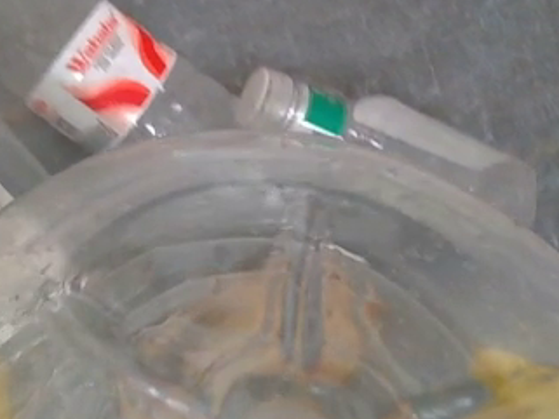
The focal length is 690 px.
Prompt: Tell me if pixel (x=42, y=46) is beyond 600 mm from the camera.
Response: no

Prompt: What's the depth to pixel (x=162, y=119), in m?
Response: about 0.336 m

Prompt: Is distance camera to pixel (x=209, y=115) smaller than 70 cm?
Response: yes

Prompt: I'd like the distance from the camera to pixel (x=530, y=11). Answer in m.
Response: about 0.641 m

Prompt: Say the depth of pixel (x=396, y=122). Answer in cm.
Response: about 42.3 cm

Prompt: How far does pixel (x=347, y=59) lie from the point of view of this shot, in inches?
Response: about 19.6 in

